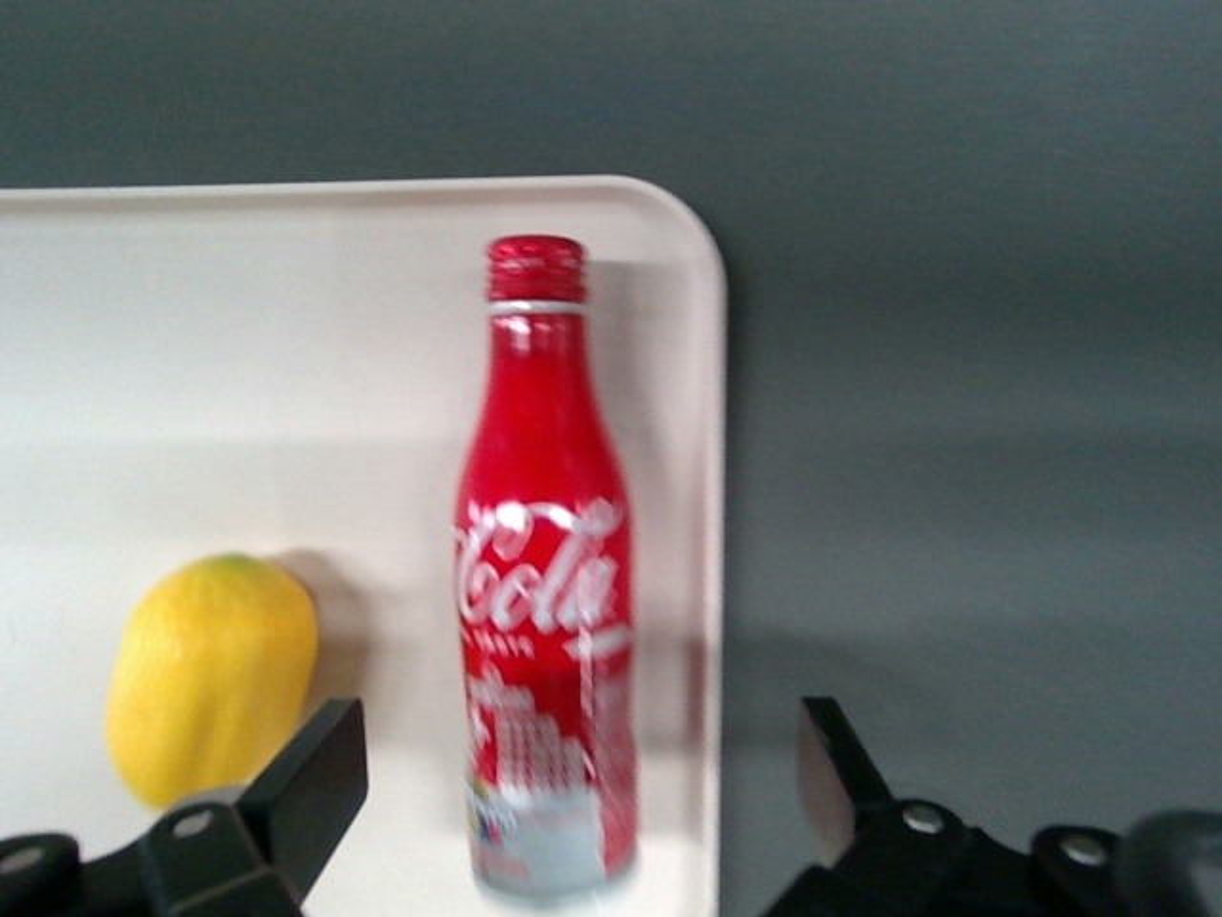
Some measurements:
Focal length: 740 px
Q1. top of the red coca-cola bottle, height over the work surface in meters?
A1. 0.050

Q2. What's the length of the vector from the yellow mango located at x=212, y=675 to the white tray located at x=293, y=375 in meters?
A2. 0.097

